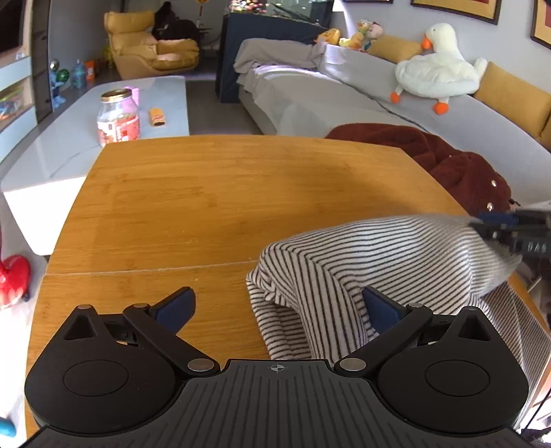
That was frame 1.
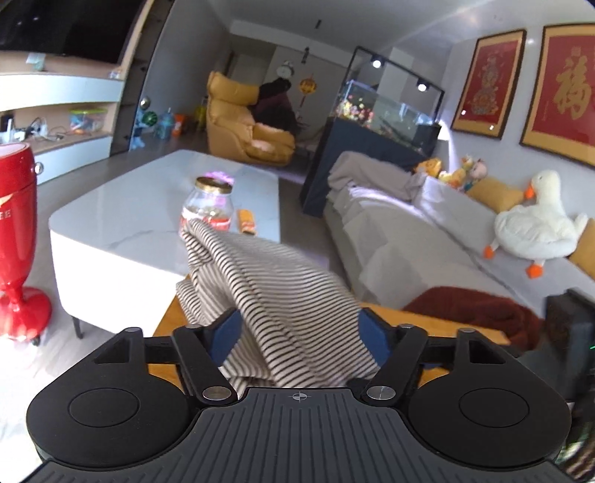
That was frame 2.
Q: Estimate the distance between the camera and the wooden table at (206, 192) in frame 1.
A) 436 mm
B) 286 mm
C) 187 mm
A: B
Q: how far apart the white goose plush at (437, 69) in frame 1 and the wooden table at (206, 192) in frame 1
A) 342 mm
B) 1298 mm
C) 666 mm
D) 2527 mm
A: B
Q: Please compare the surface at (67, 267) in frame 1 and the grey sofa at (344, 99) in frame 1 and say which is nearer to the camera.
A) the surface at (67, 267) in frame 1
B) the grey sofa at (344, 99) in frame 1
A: A
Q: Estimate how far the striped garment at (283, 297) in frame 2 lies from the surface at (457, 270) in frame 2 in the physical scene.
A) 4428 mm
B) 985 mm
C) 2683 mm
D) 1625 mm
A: B
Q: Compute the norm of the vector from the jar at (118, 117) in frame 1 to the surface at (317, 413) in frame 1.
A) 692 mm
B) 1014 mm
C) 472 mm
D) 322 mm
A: A
